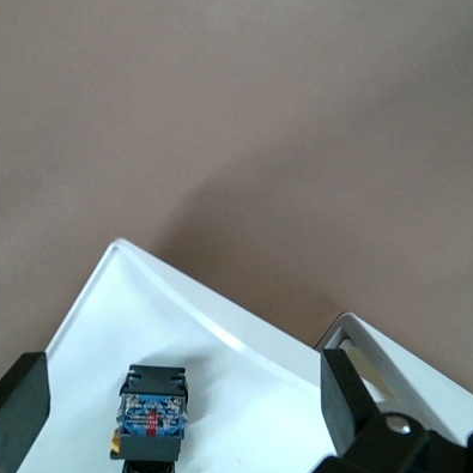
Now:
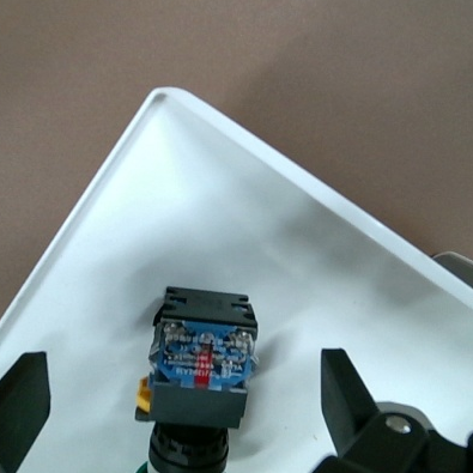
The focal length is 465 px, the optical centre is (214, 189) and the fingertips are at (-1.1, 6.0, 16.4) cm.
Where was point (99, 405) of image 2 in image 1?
[89, 447]
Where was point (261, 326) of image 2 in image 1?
[192, 391]
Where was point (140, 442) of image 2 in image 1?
[115, 472]
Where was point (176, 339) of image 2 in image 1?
[133, 406]
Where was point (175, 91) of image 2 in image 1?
[125, 244]
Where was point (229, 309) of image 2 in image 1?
[168, 382]
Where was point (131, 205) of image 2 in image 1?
[102, 314]
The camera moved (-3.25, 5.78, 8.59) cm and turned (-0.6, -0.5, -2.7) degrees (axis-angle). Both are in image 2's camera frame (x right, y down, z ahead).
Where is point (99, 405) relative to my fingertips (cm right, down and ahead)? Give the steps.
Match in image 1: (89, 447)
Lens distortion: small, but the point shifts too little to triangulate reliably
Estimated depth ≈ 18.8 cm
Right of the camera = (x - centre x) * depth / focal length = (99 - 214) * 18.8 / 465 = -4.6 cm
Down from the camera = (y - centre y) * depth / focal length = (405 - 189) * 18.8 / 465 = 8.7 cm
From the fingertips = (right, down, depth) - fingertips = (-4.6, 8.7, 18.8) - (-1.1, 6.0, 16.4) = (-3.5, 2.7, 2.4) cm
Would the fingertips close on that exact spot? no
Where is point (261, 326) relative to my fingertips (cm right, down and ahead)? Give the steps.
Match in image 1: (192, 391)
Lens distortion: small
With the camera's turn undone = (192, 391) rotated by (0.6, 0.5, 2.7) degrees = (187, 384)
Parallax in x = 187 - 261 = -74 px
Pixels from centre = 187 - 214 = -27 px
Depth = (focal length * move right - pixels from centre * move ahead) / parallax = (465 * (-3.25) - (-27) * 8.59) / (-74) = (-1511.25 - (-231.93)) / (-74) = -1279.32 / (-74) = 17.3 cm
Right of the camera = (x - centre x) * depth / focal length = (261 - 214) * 17.3 / 465 = 1.7 cm
Down from the camera = (y - centre y) * depth / focal length = (326 - 189) * 17.3 / 465 = 5.1 cm
From the fingertips = (right, down, depth) - fingertips = (1.7, 5.1, 17.3) - (-1.1, 6.0, 16.4) = (2.8, -0.9, 0.9) cm
Would the fingertips close on that exact spot? maybe
